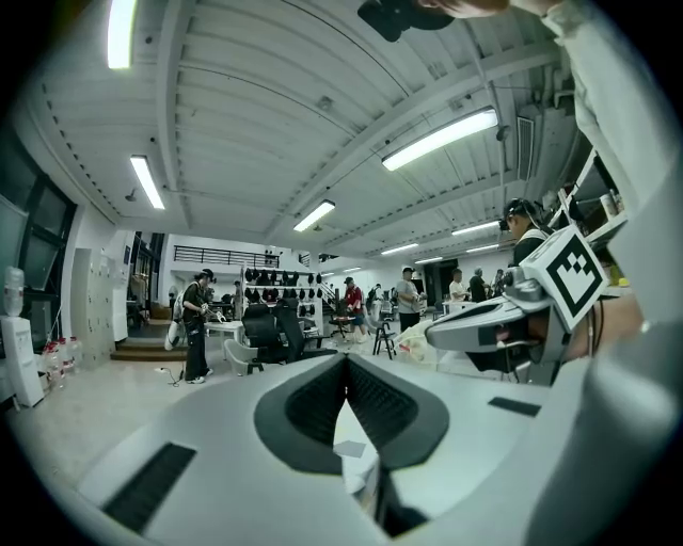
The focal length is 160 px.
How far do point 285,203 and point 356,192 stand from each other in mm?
1298

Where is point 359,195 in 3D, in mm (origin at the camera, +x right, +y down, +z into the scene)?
(300, -1382, 2634)

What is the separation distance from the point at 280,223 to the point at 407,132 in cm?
272.4

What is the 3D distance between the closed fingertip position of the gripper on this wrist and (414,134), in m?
2.213

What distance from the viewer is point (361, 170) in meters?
2.006

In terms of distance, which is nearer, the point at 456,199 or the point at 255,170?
the point at 255,170

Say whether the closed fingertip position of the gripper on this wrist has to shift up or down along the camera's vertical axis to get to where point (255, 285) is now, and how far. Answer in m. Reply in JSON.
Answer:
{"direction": "down", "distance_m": 0.178}

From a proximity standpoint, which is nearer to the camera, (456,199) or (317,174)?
(317,174)

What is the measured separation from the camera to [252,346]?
1.757 meters

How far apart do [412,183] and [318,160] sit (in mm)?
1519

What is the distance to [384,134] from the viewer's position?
4.241ft

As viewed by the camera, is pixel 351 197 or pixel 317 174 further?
pixel 351 197

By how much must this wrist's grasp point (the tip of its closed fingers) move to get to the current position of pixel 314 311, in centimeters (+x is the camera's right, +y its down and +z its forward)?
(-72.5, 91.8, 398.1)

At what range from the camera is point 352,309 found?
361.8 cm

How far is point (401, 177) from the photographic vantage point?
2149 mm

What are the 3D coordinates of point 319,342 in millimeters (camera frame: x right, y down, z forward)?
(-299, 918, 2057)

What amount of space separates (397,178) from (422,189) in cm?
56.7

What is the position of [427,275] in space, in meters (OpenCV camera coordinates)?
(2.933, 0.033, 5.151)

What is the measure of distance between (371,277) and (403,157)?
382.7 centimetres

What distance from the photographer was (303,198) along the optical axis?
2382mm

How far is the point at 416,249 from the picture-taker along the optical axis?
15.702 ft

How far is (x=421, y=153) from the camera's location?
4.186 ft

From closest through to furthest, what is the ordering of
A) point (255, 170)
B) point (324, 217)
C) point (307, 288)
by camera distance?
point (255, 170) < point (324, 217) < point (307, 288)

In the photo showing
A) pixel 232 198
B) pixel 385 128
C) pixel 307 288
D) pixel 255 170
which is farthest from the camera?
pixel 307 288

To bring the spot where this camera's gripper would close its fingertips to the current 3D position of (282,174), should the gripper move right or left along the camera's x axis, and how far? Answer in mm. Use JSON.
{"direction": "left", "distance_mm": 844}

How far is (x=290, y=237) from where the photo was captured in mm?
4328

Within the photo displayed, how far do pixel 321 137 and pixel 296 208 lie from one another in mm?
1363
